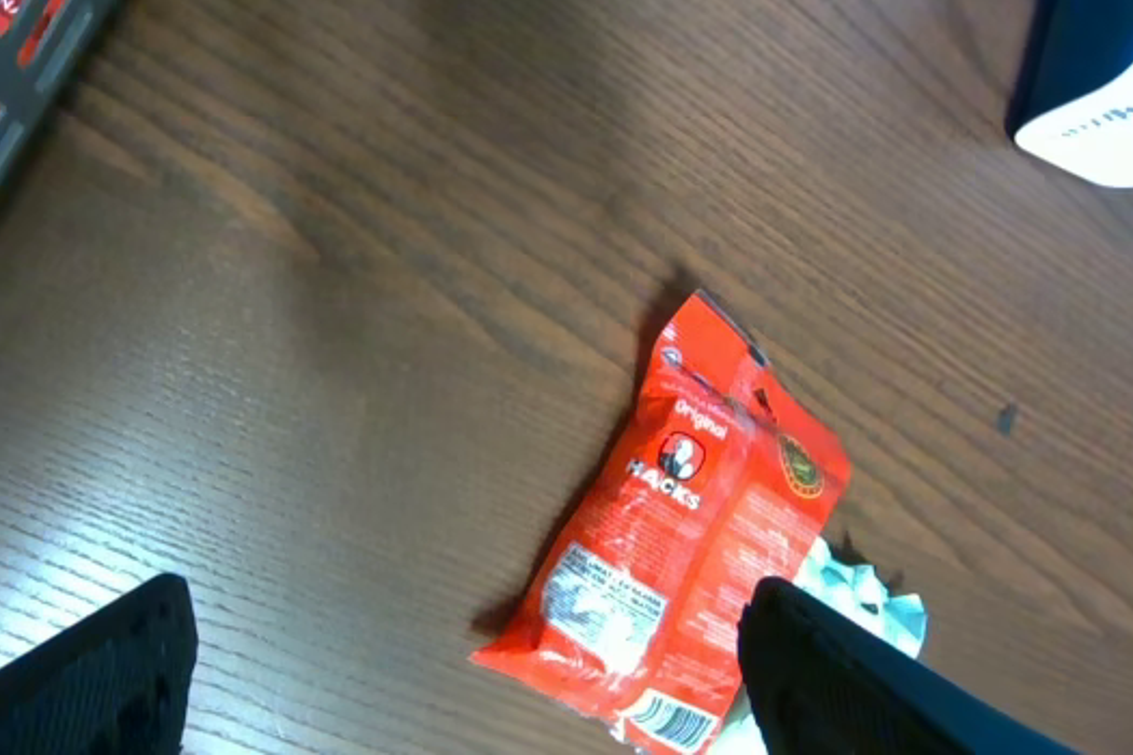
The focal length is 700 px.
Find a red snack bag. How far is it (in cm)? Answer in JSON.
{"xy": [713, 495], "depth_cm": 26.4}
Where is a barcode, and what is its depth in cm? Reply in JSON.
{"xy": [665, 719], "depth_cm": 26.9}
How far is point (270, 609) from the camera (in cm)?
25.5
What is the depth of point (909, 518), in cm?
33.3
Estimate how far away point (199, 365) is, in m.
0.245
